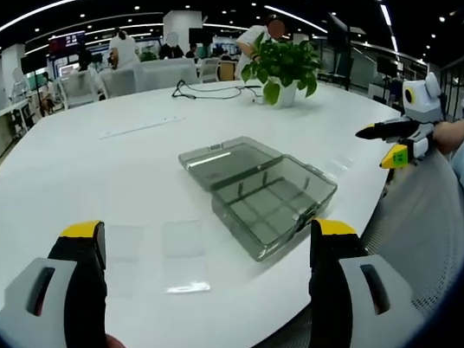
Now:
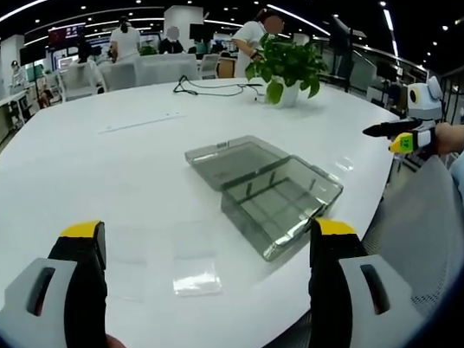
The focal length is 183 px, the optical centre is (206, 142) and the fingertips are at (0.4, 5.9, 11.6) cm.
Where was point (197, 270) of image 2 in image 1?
[189, 269]
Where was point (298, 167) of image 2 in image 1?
[291, 166]
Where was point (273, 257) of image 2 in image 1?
[265, 257]
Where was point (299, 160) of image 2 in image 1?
[293, 159]
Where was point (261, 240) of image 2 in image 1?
[248, 240]
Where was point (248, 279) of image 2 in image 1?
[238, 278]
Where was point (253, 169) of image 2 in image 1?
[244, 169]
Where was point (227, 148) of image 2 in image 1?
[221, 150]
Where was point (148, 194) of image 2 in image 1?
[143, 196]
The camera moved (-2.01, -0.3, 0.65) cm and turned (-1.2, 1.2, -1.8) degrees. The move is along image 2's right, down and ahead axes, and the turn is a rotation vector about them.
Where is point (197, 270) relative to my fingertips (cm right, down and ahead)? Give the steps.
In image 1: (189, 269)
Lens distortion: too large to triangulate
Depth by eye ≈ 17.1 cm
Right of the camera ≈ -0.9 cm
Down from the camera ≈ 14.5 cm
From the fingertips = (right, down, depth) - fingertips = (-0.9, 14.5, 17.1) - (0.4, 5.9, 11.6) = (-1.3, 8.6, 5.5) cm
Would the fingertips close on that exact spot? no
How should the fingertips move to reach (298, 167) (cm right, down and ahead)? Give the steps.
In image 1: (291, 166)
Lens distortion: too large to triangulate
Depth by eye ≈ 29.4 cm
Right of the camera ≈ 16.4 cm
Down from the camera ≈ 4.5 cm
From the fingertips = (right, down, depth) - fingertips = (16.4, 4.5, 29.4) - (0.4, 5.9, 11.6) = (16.0, -1.4, 17.8) cm
Would the fingertips close on that exact spot? no
